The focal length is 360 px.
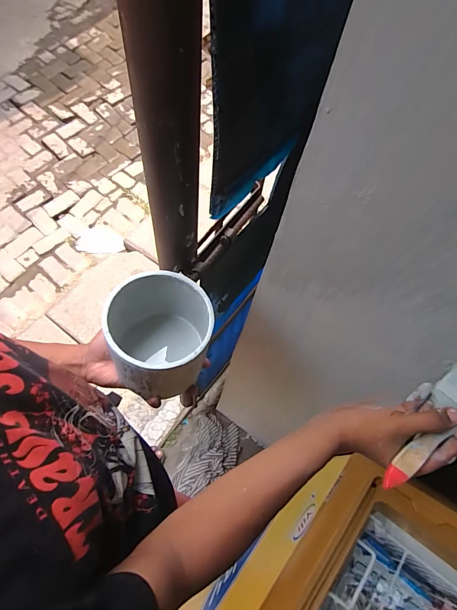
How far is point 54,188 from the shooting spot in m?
2.229

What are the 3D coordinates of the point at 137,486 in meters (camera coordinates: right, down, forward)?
(-0.125, 0.248, 0.460)

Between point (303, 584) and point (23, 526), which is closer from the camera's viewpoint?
point (23, 526)

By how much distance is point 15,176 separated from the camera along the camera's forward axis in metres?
2.227

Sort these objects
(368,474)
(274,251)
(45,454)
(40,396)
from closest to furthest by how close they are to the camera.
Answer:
(45,454) → (40,396) → (274,251) → (368,474)

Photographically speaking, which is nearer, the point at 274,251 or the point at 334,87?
the point at 334,87

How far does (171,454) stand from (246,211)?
3.721 feet

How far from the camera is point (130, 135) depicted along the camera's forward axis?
2.397 metres

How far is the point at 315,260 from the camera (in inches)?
16.68

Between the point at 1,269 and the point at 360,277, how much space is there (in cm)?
208.2

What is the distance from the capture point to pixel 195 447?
4.422ft

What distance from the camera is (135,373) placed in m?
0.407

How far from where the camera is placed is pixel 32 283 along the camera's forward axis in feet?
6.339

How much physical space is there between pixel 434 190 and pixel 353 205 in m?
0.066

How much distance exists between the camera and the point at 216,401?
1.446 meters

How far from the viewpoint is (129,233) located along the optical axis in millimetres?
2114

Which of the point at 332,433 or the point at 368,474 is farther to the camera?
the point at 368,474

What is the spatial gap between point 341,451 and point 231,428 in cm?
103.4

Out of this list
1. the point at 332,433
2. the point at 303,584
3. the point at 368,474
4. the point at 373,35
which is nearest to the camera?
the point at 373,35

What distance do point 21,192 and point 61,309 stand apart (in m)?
0.850

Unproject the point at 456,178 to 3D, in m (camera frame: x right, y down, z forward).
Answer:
(0.159, -0.087, 0.273)

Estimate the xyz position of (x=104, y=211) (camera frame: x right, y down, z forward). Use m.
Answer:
(-0.754, -0.544, 2.151)

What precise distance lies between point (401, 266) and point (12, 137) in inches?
108.55
